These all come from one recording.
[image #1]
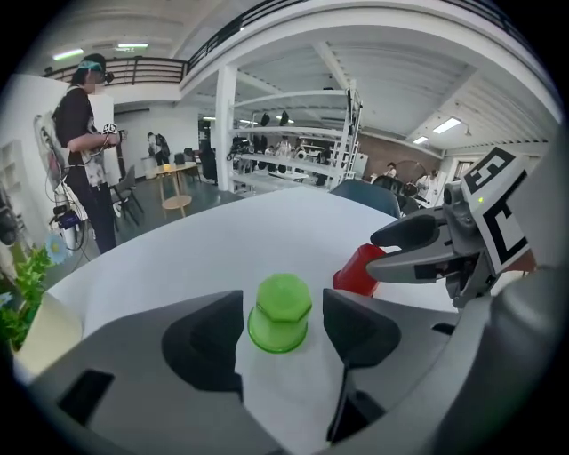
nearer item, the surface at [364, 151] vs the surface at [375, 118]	the surface at [375, 118]
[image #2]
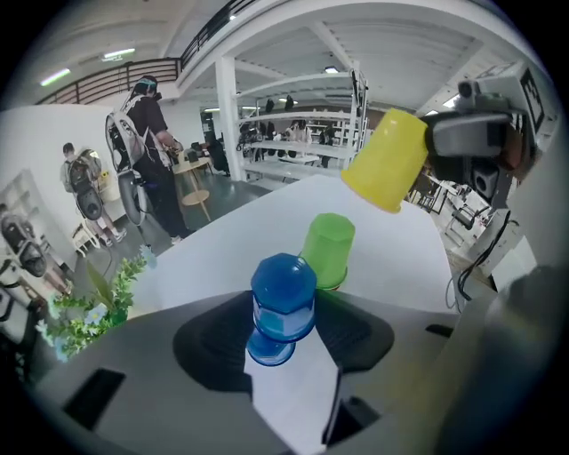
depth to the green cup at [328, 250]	12.6 cm
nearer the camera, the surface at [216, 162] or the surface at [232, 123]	the surface at [232, 123]
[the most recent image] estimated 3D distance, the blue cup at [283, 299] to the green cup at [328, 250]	6.7 cm
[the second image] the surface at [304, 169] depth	220.3 cm
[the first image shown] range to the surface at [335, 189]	68.6 cm
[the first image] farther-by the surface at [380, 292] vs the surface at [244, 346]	6.8 cm
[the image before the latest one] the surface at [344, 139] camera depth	119.4 cm
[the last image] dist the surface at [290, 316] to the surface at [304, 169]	237.5 cm
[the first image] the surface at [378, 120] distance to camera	353.6 cm
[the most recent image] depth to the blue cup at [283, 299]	8.0 cm
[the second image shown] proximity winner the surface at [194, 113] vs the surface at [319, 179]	the surface at [319, 179]
